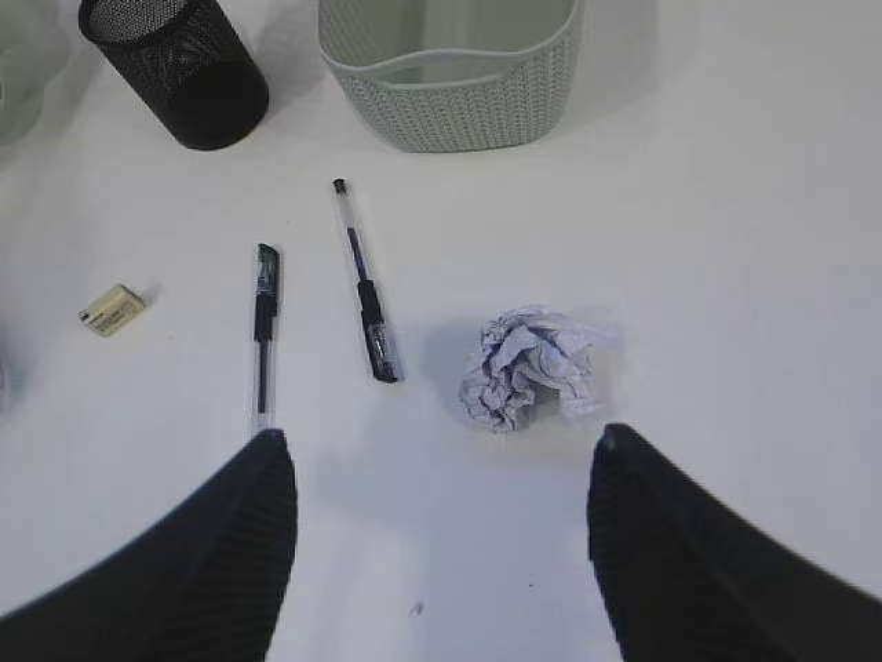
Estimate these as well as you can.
<question>In the eye-in-hand camera, how far vertically is the basket located at (445, 75) from the gripper's approach line? No need to be exact. Tell me briefly.</question>
<answer>35 millimetres up in the wrist view.</answer>
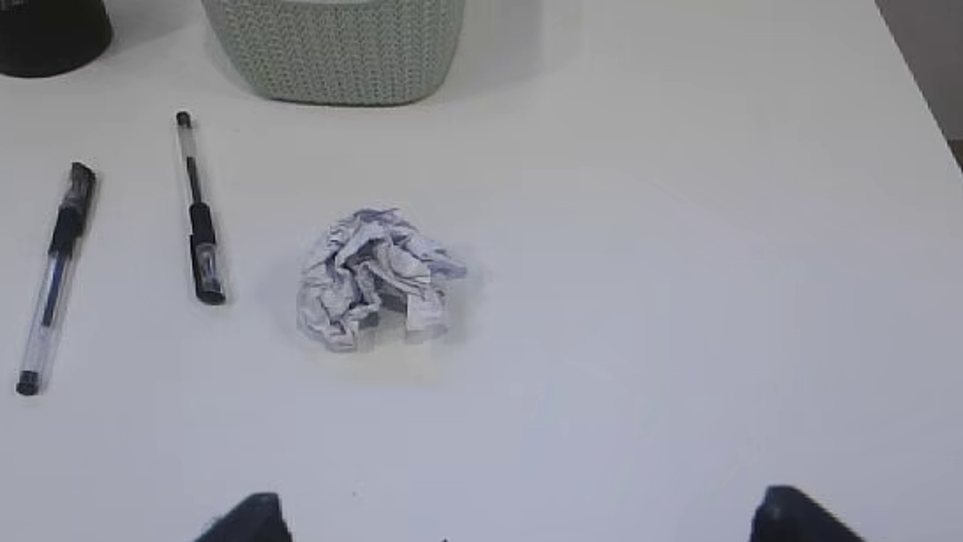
<question>In the eye-in-hand camera, how far vertically is the basket located at (332, 23) from the gripper's approach line? No need to be exact. Tell me briefly.</question>
<answer>31 millimetres up in the wrist view.</answer>
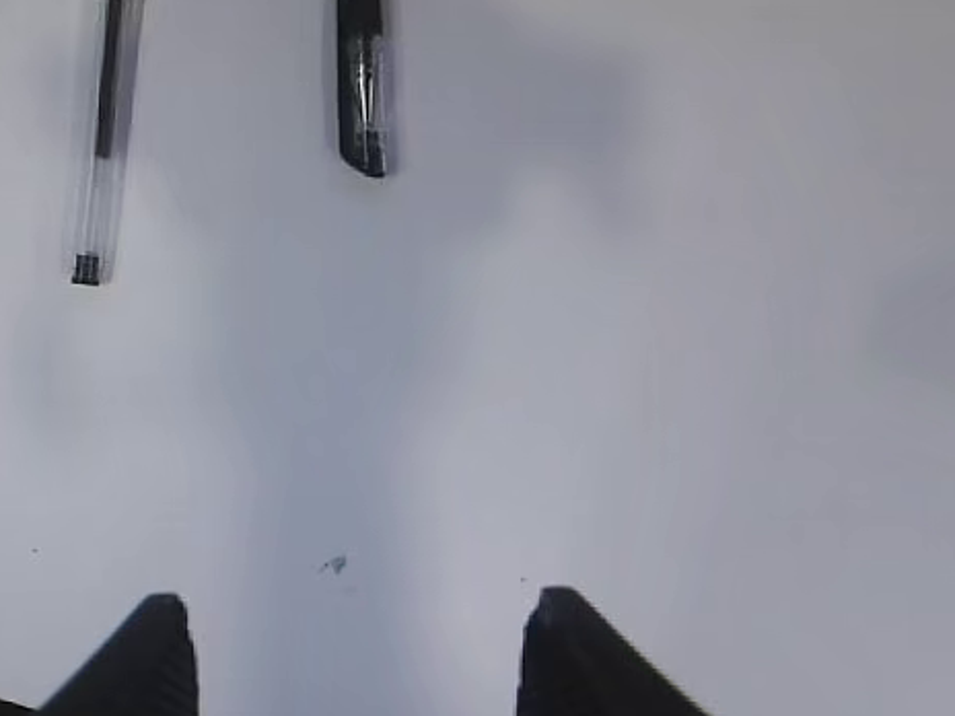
<question>In the eye-in-hand camera, how far vertically is the pen located at (120, 7) from the gripper's approach line? No need to be exact. Tell me briefly.</question>
<answer>58 millimetres up in the wrist view.</answer>
